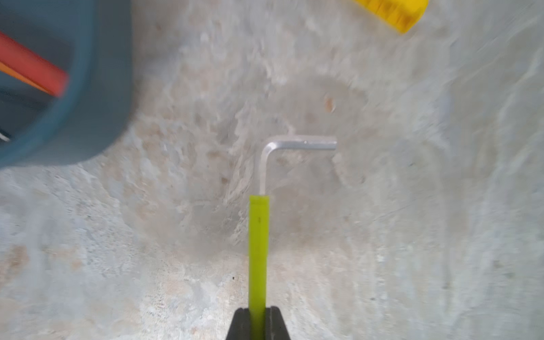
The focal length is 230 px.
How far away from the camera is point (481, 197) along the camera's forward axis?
175 millimetres

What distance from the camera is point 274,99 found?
0.15 m

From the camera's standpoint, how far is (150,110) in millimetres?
142

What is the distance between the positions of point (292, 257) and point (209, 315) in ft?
0.21

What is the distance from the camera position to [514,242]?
0.18 m

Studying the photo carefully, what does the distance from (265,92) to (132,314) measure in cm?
15.9

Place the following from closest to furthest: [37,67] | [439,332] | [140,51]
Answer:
[37,67] → [140,51] → [439,332]

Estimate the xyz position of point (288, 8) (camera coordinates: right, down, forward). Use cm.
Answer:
(1.0, -10.0, 15.9)

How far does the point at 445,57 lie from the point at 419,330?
0.594 ft

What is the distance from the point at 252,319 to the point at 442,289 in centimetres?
15.8

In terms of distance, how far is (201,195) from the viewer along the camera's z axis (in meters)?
0.14

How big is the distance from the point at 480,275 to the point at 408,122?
11.5 cm

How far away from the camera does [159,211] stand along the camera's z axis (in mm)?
141

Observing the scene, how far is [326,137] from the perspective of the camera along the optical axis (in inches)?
6.22

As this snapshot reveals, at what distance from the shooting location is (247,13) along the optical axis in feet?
0.51

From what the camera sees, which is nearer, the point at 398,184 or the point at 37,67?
the point at 37,67

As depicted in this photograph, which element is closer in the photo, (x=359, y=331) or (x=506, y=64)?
(x=359, y=331)

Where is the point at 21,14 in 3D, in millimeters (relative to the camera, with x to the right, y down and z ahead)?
(-150, -87, 131)

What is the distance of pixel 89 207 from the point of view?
5.33 inches

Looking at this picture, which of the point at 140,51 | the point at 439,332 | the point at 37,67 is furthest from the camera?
the point at 439,332

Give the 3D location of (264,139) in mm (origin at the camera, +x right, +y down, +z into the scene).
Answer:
(-6, -18, 152)

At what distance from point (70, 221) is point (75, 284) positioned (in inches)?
1.47

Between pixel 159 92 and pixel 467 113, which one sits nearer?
pixel 159 92
